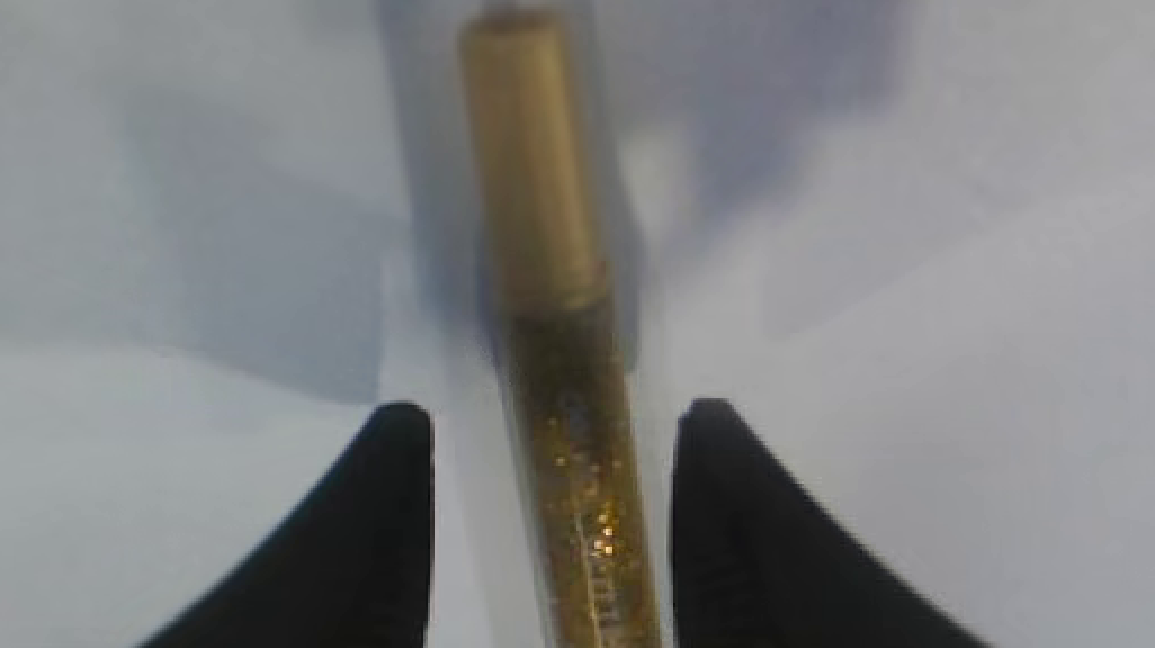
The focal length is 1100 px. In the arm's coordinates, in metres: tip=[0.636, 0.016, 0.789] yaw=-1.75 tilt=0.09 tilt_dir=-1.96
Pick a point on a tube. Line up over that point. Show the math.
Tube: at (568, 430)
Where the gripper would land: (549, 439)
Error right in the image ≈ 0.003 m
Error up in the image ≈ 0.001 m
Image right, in the arm's axes = (cos(yaw), sin(yaw)) = (cos(-1.75), sin(-1.75)) = (-0.178, -0.984)
Image up, in the arm's axes = (-sin(yaw), cos(yaw)) = (0.984, -0.178)
Move = error right · image right + error up · image up = 0.003 · (-0.178, -0.984) + 0.001 · (0.984, -0.178) = (0.000, -0.003) m
New position = tip + move = (0.636, 0.016) + (0.000, -0.003) = (0.636, 0.013) m
Length of the move = √(0.000² + (-0.003)²) = 0.003 m
Lined up before moving (within 0.02 m)? 0.003 < 0.02, so yes
